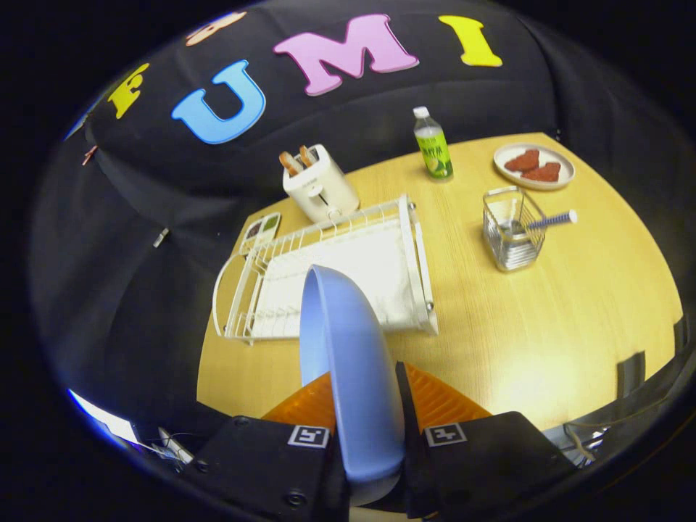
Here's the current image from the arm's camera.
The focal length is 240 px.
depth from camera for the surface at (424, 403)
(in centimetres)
The surface at (424, 403) sits about 8.2 centimetres away.

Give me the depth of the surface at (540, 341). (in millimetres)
Maybe 226 millimetres.

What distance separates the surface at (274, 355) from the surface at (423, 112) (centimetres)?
About 63.9 centimetres apart.

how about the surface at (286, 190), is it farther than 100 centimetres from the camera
No.

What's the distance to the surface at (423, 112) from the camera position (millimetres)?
It's about 366 millimetres away.

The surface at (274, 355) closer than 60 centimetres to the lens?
Yes.

